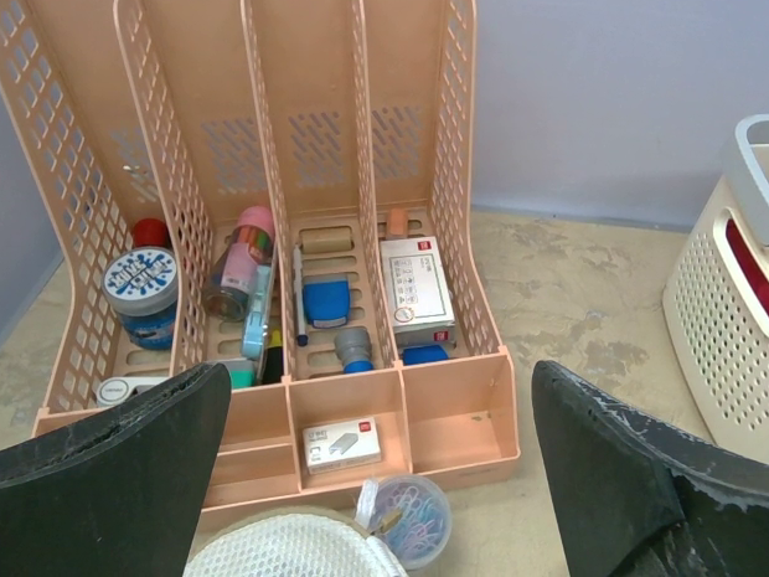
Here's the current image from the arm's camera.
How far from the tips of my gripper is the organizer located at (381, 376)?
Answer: 9.3 in
